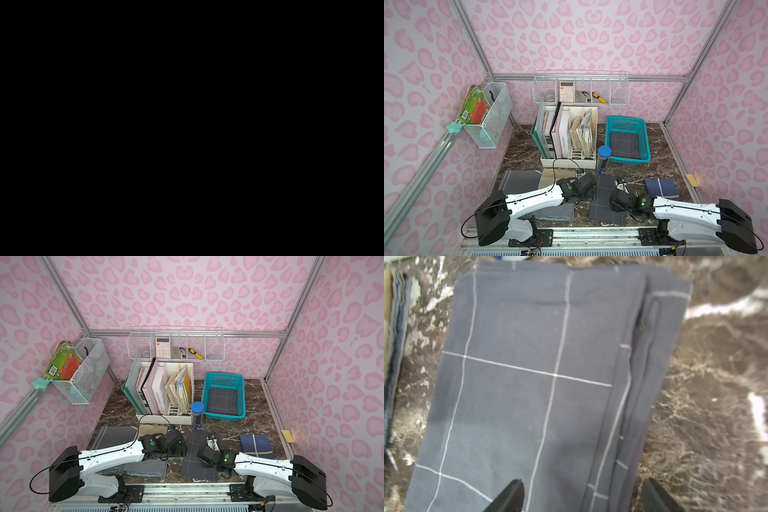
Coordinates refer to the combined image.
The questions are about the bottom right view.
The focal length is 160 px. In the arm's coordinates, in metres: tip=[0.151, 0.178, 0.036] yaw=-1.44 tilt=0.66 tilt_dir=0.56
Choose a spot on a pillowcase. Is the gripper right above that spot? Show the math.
Pillowcase: at (525, 350)
Spot straight below the gripper: (588, 480)
Offset right in the picture ≈ -0.048 m
Offset up in the picture ≈ 0.086 m
Picture right, in the arm's axes = (cos(yaw), sin(yaw)) = (cos(-1.44), sin(-1.44)) = (0.130, -0.991)
Picture up, in the arm's axes = (-sin(yaw), cos(yaw)) = (0.991, 0.130)
Move = offset right × picture right + offset up × picture up = -0.048 × (0.130, -0.991) + 0.086 × (0.991, 0.130) = (0.079, 0.059) m
Target = tip + move = (0.151, 0.178) + (0.079, 0.059) = (0.230, 0.237) m
Distance to move = √(0.079² + 0.059²) = 0.099 m
Lined up (within 0.02 m)? 0.099 ≥ 0.02, so no
